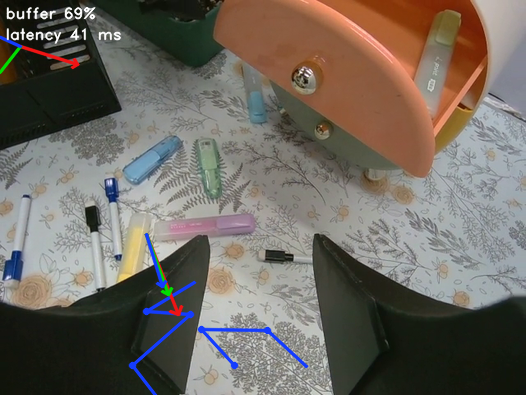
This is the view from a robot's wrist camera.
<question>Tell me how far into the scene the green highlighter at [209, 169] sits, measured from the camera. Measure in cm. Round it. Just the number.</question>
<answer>41</answer>
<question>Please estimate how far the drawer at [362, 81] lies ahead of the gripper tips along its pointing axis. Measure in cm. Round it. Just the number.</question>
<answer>12</answer>
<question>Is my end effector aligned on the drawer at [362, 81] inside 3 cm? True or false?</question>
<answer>false</answer>
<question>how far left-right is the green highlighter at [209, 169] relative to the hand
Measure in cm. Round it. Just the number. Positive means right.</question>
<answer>-7</answer>
